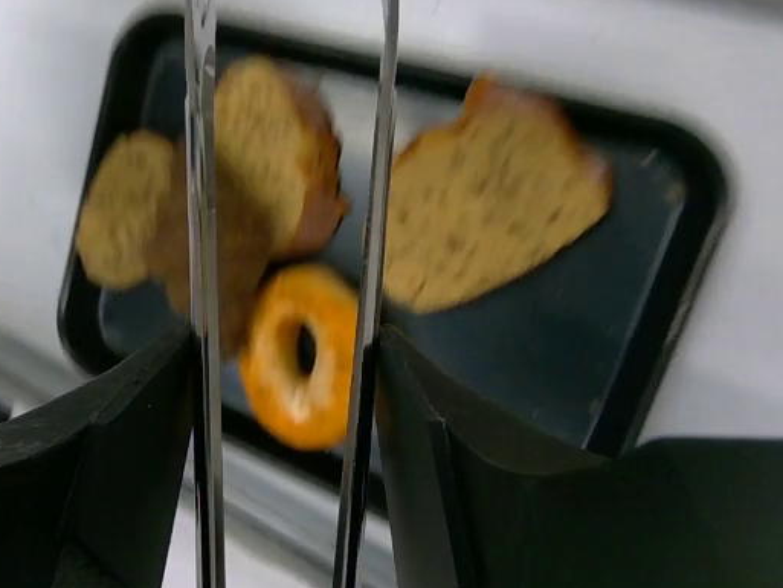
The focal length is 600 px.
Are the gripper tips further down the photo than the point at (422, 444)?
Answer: No.
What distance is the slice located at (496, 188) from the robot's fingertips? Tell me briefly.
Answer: Approximately 170 millimeters.
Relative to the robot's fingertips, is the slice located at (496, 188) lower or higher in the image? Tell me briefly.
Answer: In the image, the slice located at (496, 188) appears higher than the robot's fingertips.
